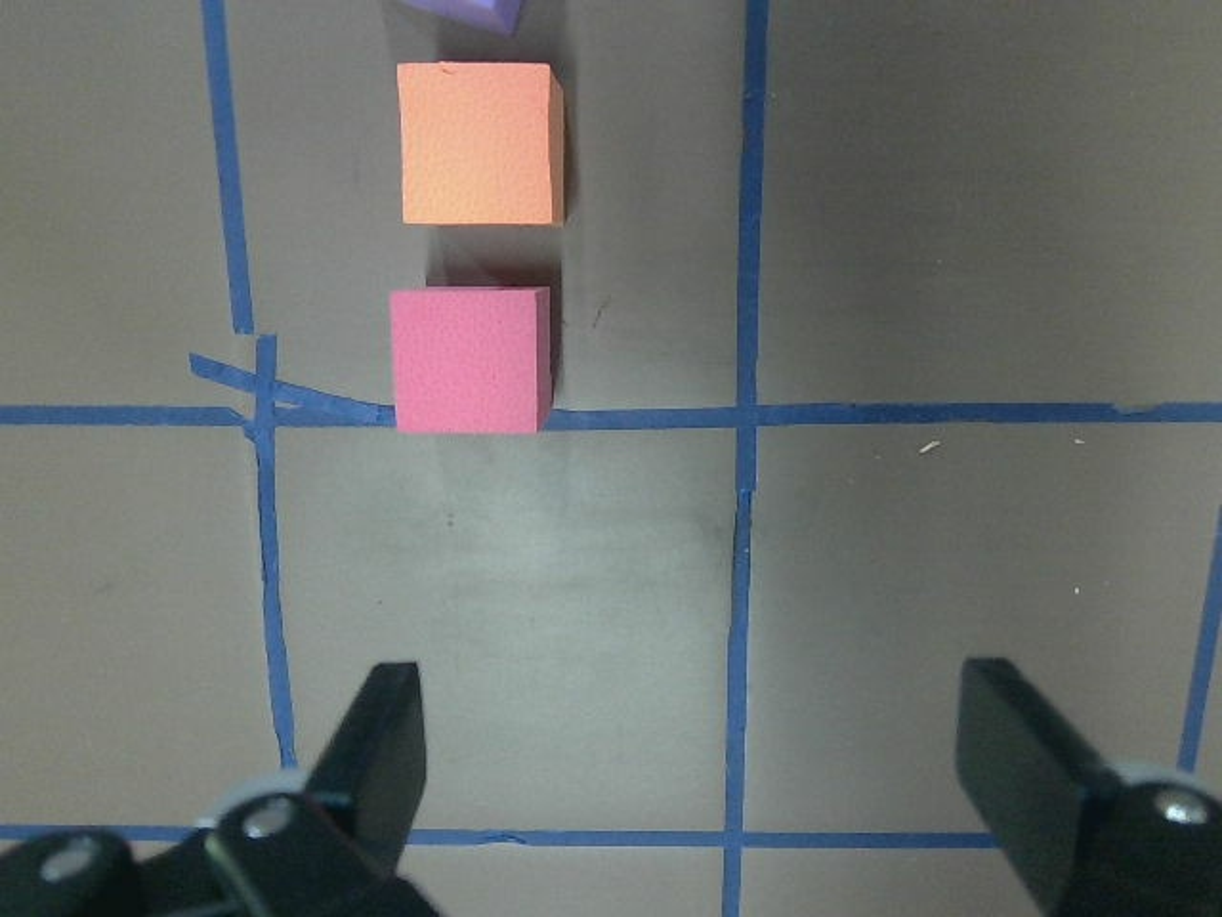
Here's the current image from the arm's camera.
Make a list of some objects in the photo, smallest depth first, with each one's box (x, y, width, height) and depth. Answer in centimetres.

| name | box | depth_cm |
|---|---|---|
| orange cube | [397, 63, 166, 162] | 34.7 |
| pink cube | [390, 287, 162, 147] | 37.1 |

